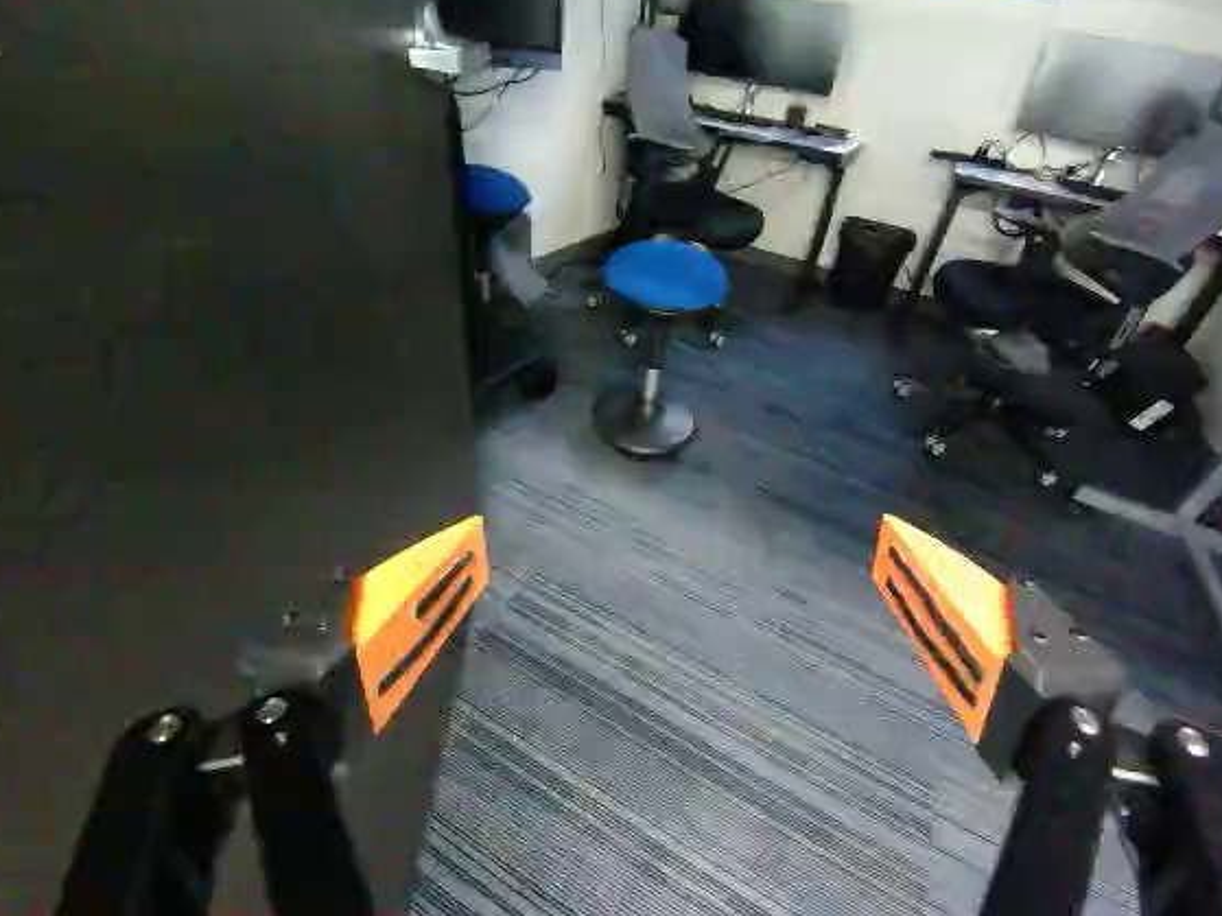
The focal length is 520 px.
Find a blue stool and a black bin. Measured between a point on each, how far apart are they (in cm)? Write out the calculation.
Blue stool: at (672, 280), depth ~ 128.0 cm
Black bin: at (875, 250), depth ~ 261.9 cm
Gap across the image ~ 114.8 cm
Depth gap = 261.9 - 128.0 = 133.9 cm
Straight-line distance = sqrt(gap across the image**2 + depth gap**2) = sqrt(114.8**2 + 133.9**2) = 176.4 cm
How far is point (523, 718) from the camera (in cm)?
94.6
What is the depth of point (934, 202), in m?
2.608
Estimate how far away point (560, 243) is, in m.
2.638
